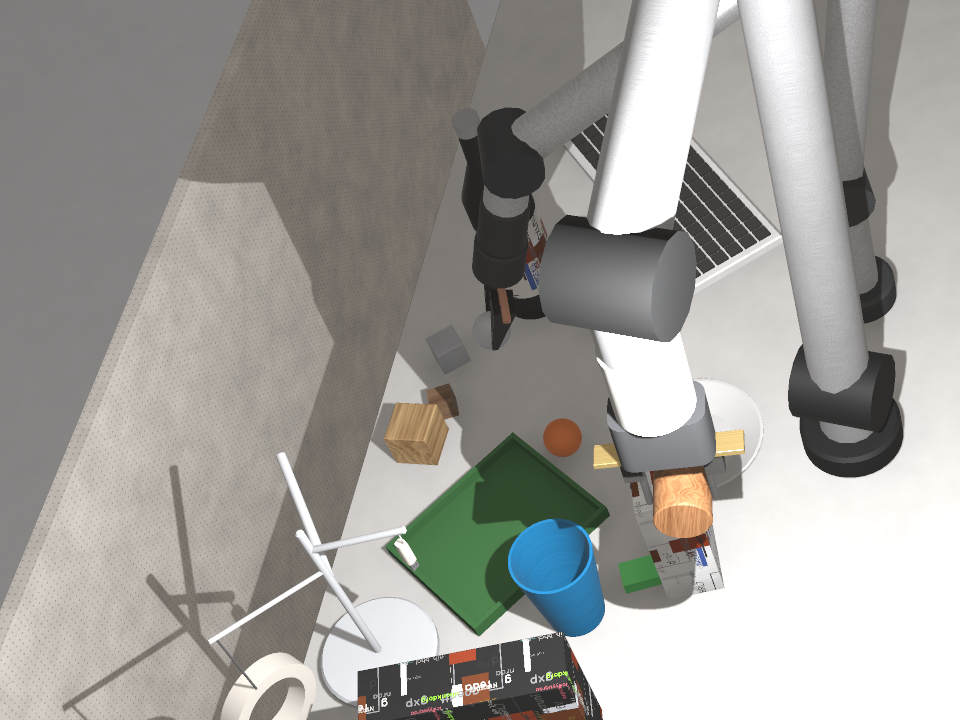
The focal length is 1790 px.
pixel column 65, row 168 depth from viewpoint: 3.67 m
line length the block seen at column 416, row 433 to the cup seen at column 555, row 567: 0.25 m
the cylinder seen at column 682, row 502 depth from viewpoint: 1.43 m
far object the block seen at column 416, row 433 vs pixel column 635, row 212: The block seen at column 416, row 433
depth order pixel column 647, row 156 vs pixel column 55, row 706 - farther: Pixel column 55, row 706
